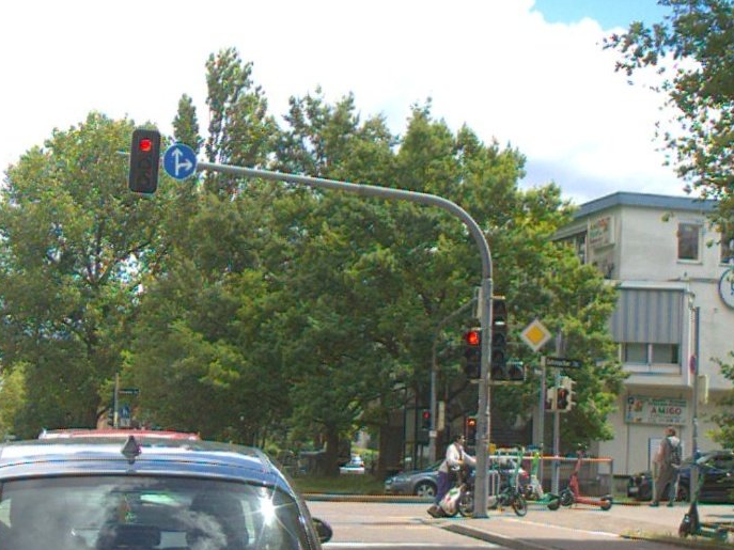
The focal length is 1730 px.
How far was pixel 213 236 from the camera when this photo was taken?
71.7 metres

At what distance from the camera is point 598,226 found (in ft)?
219

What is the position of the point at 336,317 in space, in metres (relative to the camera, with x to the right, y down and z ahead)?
(-1.05, 1.36, 57.51)

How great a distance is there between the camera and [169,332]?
243 feet

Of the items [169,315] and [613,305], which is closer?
[613,305]

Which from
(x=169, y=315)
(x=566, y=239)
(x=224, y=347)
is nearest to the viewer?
(x=224, y=347)

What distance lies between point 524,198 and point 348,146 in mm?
14912

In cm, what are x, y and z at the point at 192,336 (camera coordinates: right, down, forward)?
(-653, 220, 6478)

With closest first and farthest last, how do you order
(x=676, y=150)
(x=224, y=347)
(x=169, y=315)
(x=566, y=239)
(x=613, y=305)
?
(x=676, y=150) → (x=613, y=305) → (x=224, y=347) → (x=566, y=239) → (x=169, y=315)

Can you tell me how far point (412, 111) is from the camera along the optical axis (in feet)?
242

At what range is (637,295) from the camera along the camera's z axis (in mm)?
64434

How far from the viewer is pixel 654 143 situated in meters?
23.4

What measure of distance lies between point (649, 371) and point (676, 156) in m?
40.8

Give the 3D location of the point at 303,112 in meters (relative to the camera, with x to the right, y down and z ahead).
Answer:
(-2.67, -6.45, 72.96)

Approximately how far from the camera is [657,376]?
64153mm

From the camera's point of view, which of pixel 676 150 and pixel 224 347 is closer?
pixel 676 150

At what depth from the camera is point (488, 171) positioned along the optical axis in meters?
62.8

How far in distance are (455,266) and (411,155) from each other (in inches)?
261

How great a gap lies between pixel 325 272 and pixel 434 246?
7277mm

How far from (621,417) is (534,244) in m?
9.91

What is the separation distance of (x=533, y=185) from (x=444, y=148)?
3.27 m

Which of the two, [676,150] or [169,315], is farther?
[169,315]

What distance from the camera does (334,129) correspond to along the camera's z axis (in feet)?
231
